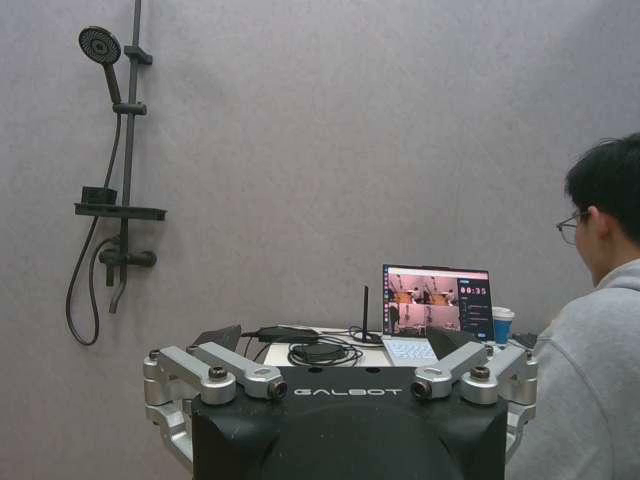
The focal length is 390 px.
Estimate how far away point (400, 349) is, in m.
1.100
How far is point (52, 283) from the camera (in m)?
1.420
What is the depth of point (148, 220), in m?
1.411
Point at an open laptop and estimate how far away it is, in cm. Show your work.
Location: (437, 305)
Endpoints: (383, 315), (491, 315)
Size in pixels = 491 - 383 = 108 px
Real size ≈ 33.6 cm
Distance from the camera = focal length * real size / size in pixels = 390 * 33.6 / 108 = 121.3 cm
